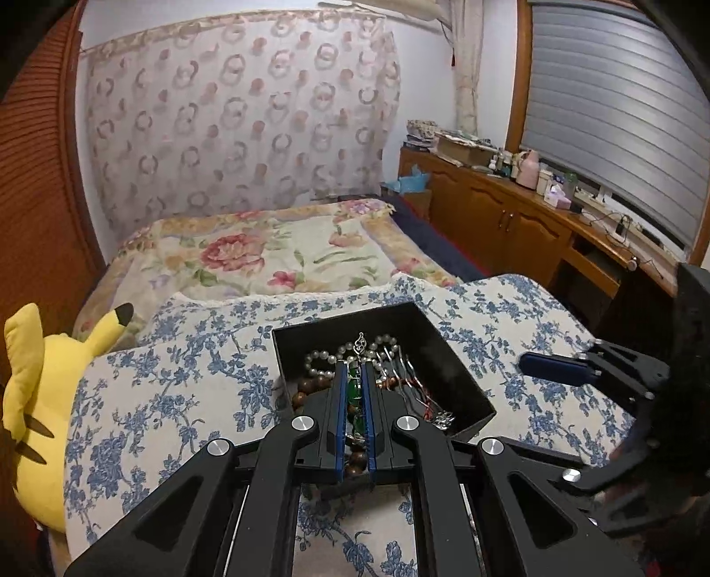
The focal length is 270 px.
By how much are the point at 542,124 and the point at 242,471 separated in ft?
6.879

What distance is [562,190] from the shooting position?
1.133m

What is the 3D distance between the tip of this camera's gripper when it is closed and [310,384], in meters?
0.103

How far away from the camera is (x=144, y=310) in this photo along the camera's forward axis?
0.614m

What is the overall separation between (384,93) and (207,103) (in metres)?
1.269

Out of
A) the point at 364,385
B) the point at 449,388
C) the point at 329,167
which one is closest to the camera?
the point at 364,385

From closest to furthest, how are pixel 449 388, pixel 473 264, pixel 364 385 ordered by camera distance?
pixel 364 385, pixel 449 388, pixel 473 264

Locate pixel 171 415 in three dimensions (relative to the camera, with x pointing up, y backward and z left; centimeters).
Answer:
(-10.1, -18.9, 16.5)

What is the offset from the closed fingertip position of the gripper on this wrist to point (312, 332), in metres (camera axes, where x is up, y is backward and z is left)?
(0.010, -0.091, 0.035)

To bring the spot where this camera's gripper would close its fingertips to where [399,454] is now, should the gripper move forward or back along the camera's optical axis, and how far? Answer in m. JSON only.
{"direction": "back", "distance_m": 0.060}

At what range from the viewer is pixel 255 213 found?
3.964 ft

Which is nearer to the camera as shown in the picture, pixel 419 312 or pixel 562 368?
pixel 562 368

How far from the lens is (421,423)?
0.258 feet

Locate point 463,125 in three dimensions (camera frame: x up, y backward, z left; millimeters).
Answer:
(1328, -1625, -822)

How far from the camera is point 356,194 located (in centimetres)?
205.9

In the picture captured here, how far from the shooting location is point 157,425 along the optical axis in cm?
17.7

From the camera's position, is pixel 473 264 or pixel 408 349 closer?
pixel 408 349

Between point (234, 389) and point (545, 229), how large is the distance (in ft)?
4.632

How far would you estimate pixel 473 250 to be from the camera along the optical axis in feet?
5.153

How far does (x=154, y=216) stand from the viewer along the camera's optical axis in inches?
59.07

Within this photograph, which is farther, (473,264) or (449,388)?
(473,264)

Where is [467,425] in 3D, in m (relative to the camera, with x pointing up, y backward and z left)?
(-0.095, -0.184, -0.088)

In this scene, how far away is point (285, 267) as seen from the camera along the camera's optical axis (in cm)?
88.0

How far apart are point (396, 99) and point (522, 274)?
1558 millimetres

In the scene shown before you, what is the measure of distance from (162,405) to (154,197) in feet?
6.309

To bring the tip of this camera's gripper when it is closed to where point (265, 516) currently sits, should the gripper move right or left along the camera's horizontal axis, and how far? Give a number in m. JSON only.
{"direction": "left", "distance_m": 0.019}

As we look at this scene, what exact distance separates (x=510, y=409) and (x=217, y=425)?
267 mm
